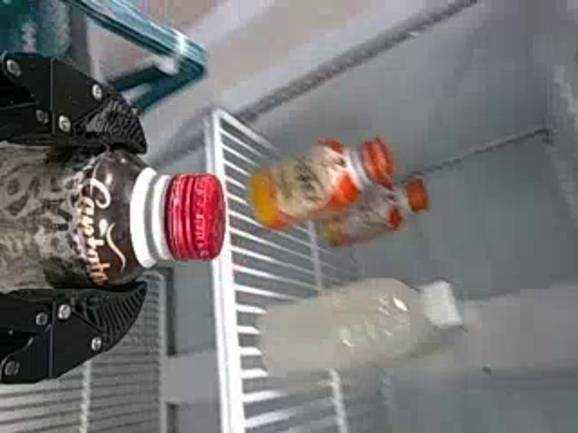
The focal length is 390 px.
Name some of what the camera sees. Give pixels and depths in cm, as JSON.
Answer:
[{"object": "bottle", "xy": [102, 217], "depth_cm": 14.8}]

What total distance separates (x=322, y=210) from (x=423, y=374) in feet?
1.065

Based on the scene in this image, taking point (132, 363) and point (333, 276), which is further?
point (132, 363)

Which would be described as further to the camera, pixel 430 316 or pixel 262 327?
pixel 262 327

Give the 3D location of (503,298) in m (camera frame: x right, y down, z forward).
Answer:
(0.269, 0.104, 0.503)

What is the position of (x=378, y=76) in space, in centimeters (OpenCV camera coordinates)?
(8.8, -13.9, 39.1)

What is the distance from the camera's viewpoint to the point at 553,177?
507mm

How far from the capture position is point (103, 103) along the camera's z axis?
6.07 inches

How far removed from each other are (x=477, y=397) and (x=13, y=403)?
25.15 inches

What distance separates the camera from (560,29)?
1.065 ft

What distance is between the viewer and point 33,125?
0.117m

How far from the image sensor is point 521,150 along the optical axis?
1.754ft

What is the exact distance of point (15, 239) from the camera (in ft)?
0.483

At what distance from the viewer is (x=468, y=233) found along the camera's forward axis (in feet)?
1.794

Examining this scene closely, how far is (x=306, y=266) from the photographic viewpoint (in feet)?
1.517

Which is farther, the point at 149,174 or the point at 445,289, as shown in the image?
the point at 445,289

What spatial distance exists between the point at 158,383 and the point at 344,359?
60.1 cm

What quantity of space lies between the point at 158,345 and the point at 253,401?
567 millimetres
